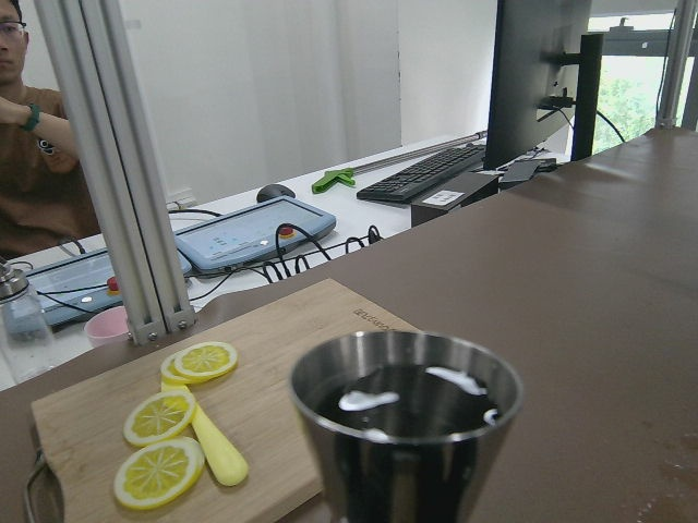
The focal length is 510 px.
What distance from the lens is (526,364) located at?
470 mm

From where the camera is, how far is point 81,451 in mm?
393

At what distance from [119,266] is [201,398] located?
17.0cm

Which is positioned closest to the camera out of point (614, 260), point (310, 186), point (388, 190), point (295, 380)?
point (295, 380)

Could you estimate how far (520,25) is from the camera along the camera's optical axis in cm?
85.3

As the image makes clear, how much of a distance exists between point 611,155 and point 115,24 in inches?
37.64

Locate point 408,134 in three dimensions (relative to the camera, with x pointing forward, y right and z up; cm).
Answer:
(243.6, 28.2, 62.4)

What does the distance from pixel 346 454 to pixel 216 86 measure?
256.2 cm

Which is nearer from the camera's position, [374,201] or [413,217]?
[413,217]

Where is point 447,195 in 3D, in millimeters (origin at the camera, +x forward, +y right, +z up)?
(1010, 195, 137)

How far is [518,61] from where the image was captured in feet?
2.886

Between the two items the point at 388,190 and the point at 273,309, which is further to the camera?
the point at 388,190

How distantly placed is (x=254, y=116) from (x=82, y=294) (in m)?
2.019

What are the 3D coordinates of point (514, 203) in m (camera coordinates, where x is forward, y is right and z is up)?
(0.841, 0.273, 0.102)

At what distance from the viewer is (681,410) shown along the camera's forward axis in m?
0.403

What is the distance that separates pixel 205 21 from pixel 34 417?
2.334 m

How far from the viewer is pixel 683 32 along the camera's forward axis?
42.34 inches

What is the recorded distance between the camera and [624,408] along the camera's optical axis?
1.347ft

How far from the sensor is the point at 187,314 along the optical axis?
56.1cm

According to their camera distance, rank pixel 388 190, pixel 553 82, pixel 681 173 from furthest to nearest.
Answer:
pixel 388 190 → pixel 553 82 → pixel 681 173

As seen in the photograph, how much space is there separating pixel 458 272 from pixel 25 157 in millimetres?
1203

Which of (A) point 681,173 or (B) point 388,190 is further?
(B) point 388,190

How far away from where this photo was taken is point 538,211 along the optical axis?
80.3 cm
